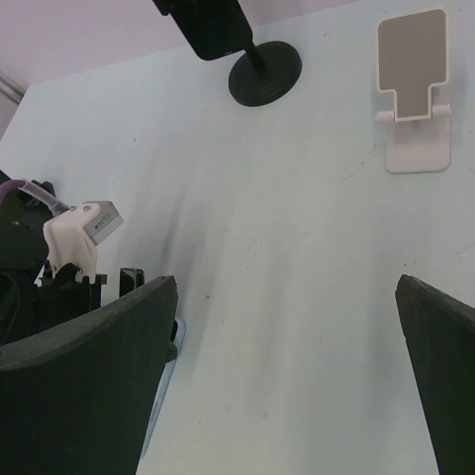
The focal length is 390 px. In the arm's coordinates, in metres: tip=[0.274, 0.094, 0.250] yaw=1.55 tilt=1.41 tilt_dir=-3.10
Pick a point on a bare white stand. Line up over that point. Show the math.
Bare white stand: pixel (415, 89)
Where the gripper would land: (386, 380)
Gap right in the image ≈ 0.071 m
Gap up in the image ≈ 0.238 m
Image right, in the arm's axes = (cos(yaw), sin(yaw)) = (cos(1.55), sin(1.55)) = (0.021, 1.000)
Image up, in the arm's axes = (-sin(yaw), cos(yaw)) = (-1.000, 0.021)
Move = gap right × image right + gap up × image up = 0.071 × (0.021, 1.000) + 0.238 × (-1.000, 0.021) = (-0.237, 0.076) m
New position = tip + move = (0.274, 0.094) + (-0.237, 0.076) = (0.037, 0.170) m
Distance to move = √((-0.237)² + 0.076²) = 0.249 m
Lined up already (within 0.02 m)? 0.249 ≥ 0.02, so no
